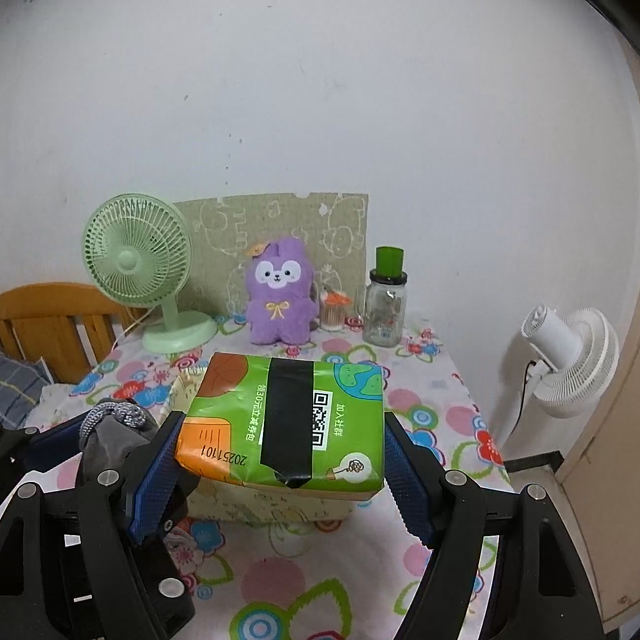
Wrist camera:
Suppose the image is rotated so its right edge becomes the top edge. Would the purple plush toy be below or above the green desk fan?
Above.
If a divider were set up midway between the purple plush toy and the green desk fan, which compartment would the green desk fan end up in, from the camera's view: left or right?
Left.
